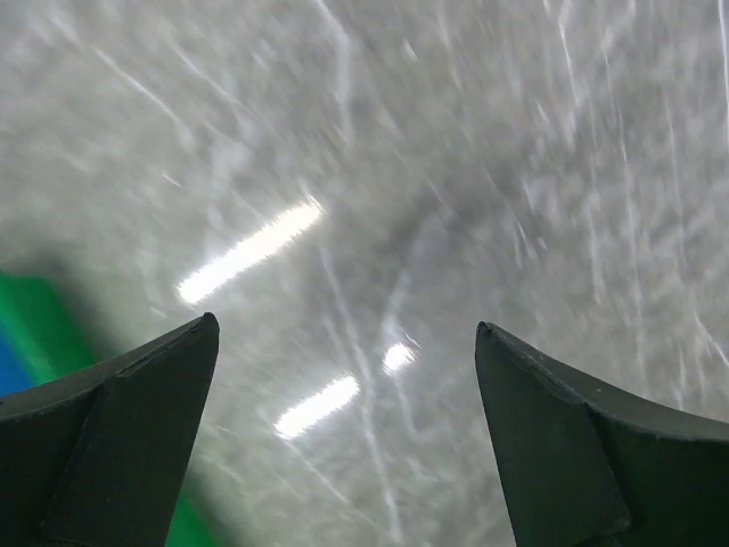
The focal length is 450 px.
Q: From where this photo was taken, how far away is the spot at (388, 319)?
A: ~31.5 cm
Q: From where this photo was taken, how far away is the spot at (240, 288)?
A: ~31.0 cm
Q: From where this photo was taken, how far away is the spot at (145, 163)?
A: ~29.8 cm
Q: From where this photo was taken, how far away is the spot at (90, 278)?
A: ~30.7 cm
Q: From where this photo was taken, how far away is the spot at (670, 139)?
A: ~30.4 cm
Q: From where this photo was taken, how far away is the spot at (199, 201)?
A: ~30.2 cm
